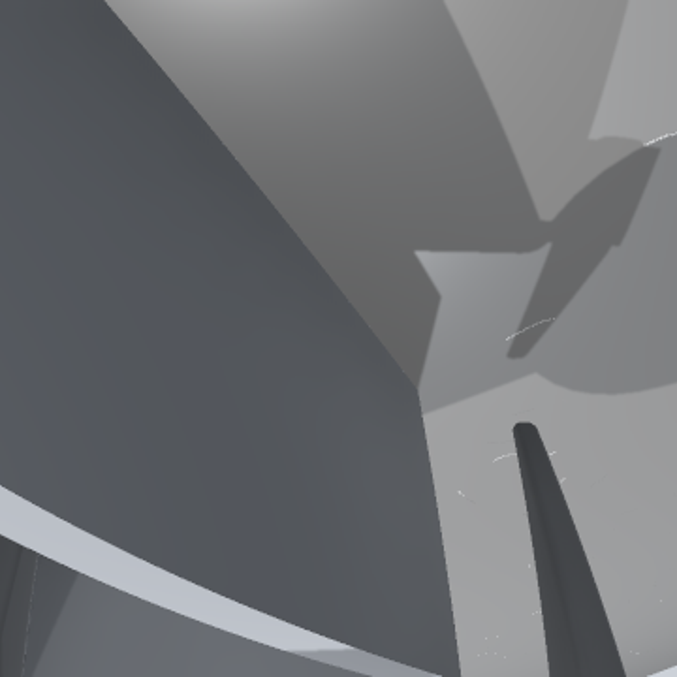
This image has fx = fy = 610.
If the gripper were to line up with the bin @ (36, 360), would it shift left or right?
left
point (474, 322) less than 7.2 cm from the end effector fingertips
Answer yes or no.
yes
Should you shift left or right to be lined up with point (407, 401)?
right
